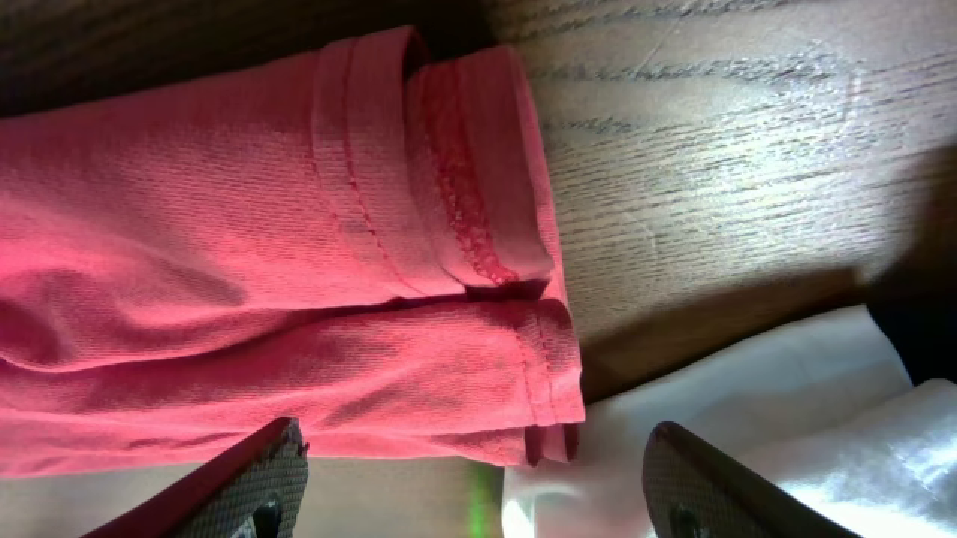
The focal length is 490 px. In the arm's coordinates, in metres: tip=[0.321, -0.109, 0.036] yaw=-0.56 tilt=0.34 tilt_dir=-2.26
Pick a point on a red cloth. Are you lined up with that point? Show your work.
Red cloth: at (280, 232)
Where the gripper would land: (478, 343)
Error right in the picture ≈ -0.035 m
Error up in the picture ≈ 0.036 m
Picture right, in the arm's axes = (cos(yaw), sin(yaw)) = (cos(-0.56), sin(-0.56)) = (0.847, -0.531)
Picture up, in the arm's axes = (-sin(yaw), cos(yaw)) = (0.531, 0.847)
Move = error right * picture right + error up * picture up = -0.035 * (0.847, -0.531) + 0.036 * (0.531, 0.847) = (-0.011, 0.049) m
New position = tip + move = (0.321, -0.109) + (-0.011, 0.049) = (0.310, -0.060) m
Length of the move = sqrt((-0.011)^2 + 0.049^2) = 0.050 m
Lined up (within 0.02 m)? 0.050 >= 0.02, so no
